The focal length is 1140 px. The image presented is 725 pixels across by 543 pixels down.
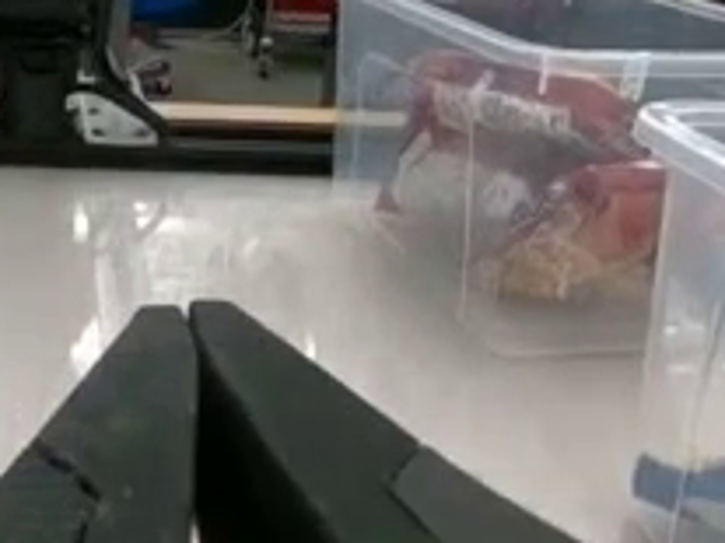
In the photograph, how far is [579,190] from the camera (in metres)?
0.541

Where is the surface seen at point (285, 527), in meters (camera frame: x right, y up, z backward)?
(-0.005, -0.016, -0.074)

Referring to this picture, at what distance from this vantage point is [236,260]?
24.91 inches

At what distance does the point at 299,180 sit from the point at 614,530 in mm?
369

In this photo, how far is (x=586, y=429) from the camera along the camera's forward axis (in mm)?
535

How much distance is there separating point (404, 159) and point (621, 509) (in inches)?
8.76

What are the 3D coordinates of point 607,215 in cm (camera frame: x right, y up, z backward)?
(10.4, 2.7, -55.0)

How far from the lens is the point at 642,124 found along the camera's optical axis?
1.320 ft

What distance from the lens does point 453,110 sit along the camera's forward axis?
0.553 metres

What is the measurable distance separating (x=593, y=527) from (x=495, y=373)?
115 millimetres

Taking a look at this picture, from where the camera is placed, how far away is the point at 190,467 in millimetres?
74

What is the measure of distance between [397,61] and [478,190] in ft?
0.314

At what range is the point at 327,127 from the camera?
832 mm

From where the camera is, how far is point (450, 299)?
608 millimetres

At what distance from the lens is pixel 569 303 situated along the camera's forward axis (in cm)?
57.3

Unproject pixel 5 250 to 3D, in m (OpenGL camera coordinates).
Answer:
(-0.193, 0.010, -0.599)

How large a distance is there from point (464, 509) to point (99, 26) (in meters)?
0.669
